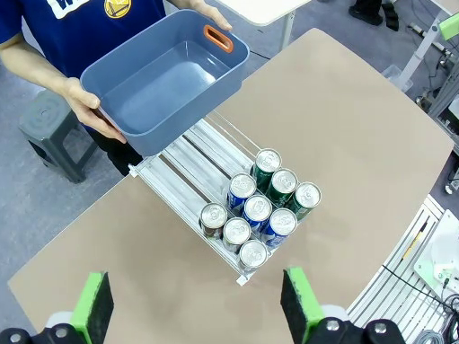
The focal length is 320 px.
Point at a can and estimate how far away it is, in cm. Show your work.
Pixel: (258, 208)
Edge pixels: (247, 220), (266, 199)
Span in the image = √((266 − 247)² + (220 − 199)²) = 28 px
Actual span ≈ 5.4 cm
Depth = focal length × actual span / span in the image = 320 × 5.4 / 28 = 61.7 cm
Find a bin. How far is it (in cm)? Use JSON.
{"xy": [165, 83], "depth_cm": 64.2}
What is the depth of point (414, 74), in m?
1.992
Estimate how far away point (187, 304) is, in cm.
66.6
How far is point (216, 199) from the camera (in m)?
0.744
